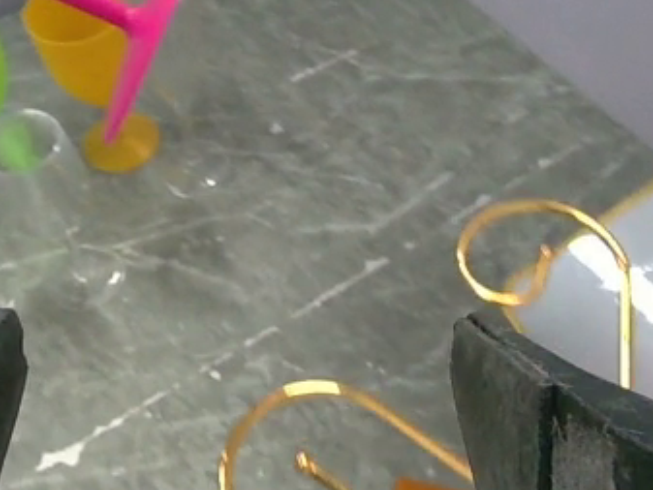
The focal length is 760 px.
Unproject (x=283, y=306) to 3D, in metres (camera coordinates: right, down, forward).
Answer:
(-0.036, 0.051, 0.631)

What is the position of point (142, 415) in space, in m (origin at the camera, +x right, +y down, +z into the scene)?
(-0.142, 0.131, 0.580)

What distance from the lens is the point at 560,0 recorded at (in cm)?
72.5

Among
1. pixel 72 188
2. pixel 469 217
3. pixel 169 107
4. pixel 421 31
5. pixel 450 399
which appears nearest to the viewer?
pixel 72 188

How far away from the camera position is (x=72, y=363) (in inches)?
23.69

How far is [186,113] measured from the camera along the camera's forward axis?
2.453 feet

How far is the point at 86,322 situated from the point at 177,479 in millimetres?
156

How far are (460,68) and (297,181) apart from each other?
0.215 meters

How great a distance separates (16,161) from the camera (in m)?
0.521

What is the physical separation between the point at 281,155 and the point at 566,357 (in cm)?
31.1

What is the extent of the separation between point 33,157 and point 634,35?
51.1 centimetres

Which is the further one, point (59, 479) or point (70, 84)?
point (70, 84)

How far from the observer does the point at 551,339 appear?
1.894ft

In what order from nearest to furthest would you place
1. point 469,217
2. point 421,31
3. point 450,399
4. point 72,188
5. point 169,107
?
point 72,188, point 450,399, point 469,217, point 169,107, point 421,31

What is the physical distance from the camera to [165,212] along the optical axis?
0.683m

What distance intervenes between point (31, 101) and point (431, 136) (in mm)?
404

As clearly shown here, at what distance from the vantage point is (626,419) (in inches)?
3.68

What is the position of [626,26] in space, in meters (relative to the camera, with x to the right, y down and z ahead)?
(0.259, -0.190, 0.676)

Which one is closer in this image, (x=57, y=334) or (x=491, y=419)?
(x=491, y=419)

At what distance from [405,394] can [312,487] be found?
10.1 cm

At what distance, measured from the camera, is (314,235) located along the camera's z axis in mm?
670

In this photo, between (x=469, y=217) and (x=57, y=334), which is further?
(x=469, y=217)

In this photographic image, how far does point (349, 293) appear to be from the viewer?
639 mm
